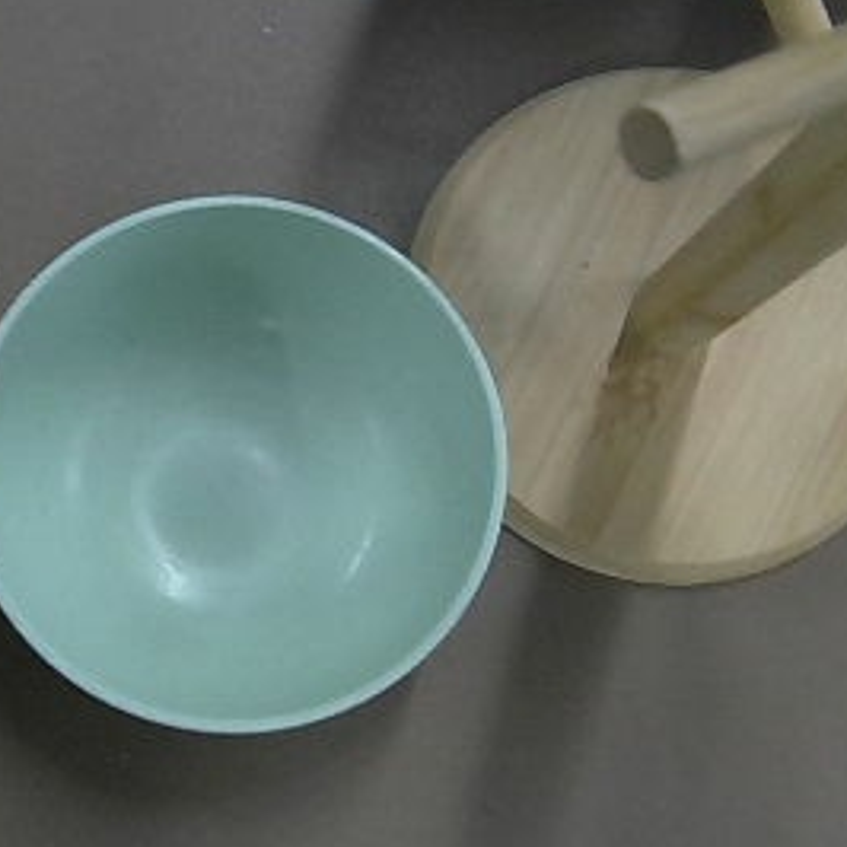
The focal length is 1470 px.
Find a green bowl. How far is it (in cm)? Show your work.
Position in the image: (230, 441)
Edges: (232, 199), (232, 730)
Size in pixels = 730 - 199 = 531 px
Real size ≈ 13.4 cm
Depth = focal length · real size / size in pixels = 1470 · 13.4 / 531 = 37.1 cm
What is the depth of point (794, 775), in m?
0.407
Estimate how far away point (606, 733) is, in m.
0.408
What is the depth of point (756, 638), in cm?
41.4
